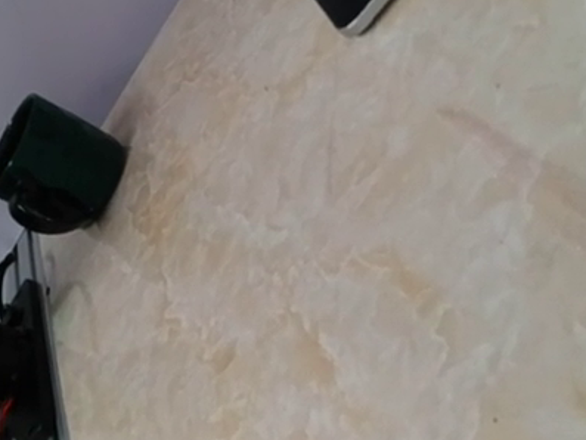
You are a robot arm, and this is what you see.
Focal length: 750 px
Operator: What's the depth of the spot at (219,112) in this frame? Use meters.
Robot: Somewhere near 0.49 m.
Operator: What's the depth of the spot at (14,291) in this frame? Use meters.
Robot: Somewhere near 0.70 m.
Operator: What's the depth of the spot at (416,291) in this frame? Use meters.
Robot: Somewhere near 0.28 m.
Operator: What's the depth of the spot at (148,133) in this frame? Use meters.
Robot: Somewhere near 0.58 m.
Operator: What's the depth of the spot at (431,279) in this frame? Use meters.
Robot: Somewhere near 0.28 m.
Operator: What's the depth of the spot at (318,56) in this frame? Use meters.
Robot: Somewhere near 0.41 m.
